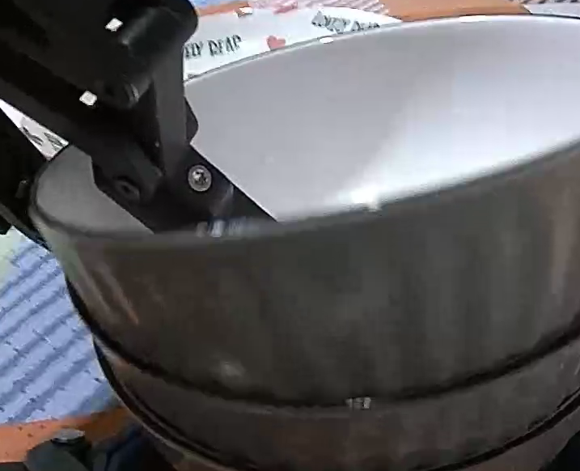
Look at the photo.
How far away from the viewer does the point at [34, 358] sit? around 204 millimetres
Depth estimate for the point at [9, 6], please. around 80 millimetres
How far is the point at [538, 105] from where the picture was taken? around 135 millimetres
How far is the point at [146, 119] from me, looking through this camera? around 101 millimetres
is the point at [521, 92] nearer to camera compared to the point at [124, 39]
Answer yes or no. no
Estimate the camera's range to the point at [516, 140]. around 140 millimetres
